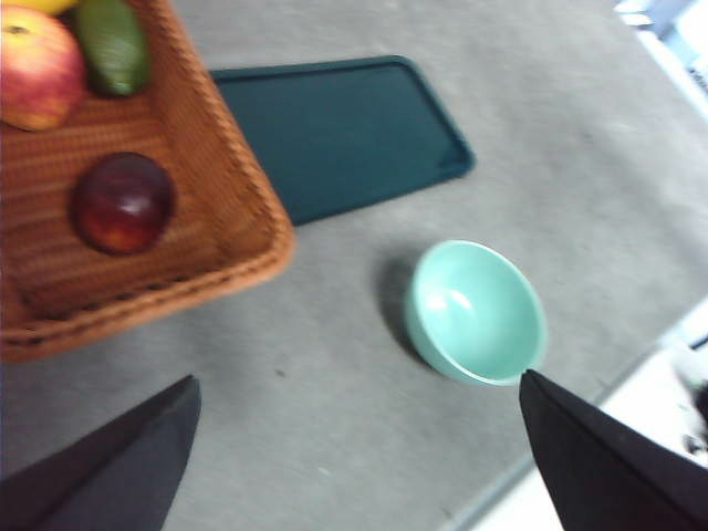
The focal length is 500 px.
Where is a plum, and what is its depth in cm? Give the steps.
Position in the image: (123, 204)
Endpoints: (122, 153), (122, 253)
Apparent span = 253 − 153 = 100 px
Real span ≈ 6.3 cm
Depth = focal length × real span / apparent span = 500 × 6.3 / 100 = 31.5 cm
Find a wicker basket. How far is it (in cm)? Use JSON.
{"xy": [226, 187], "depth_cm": 36.9}
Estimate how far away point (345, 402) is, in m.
0.377
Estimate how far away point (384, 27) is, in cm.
60.9
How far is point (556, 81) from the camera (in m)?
0.721
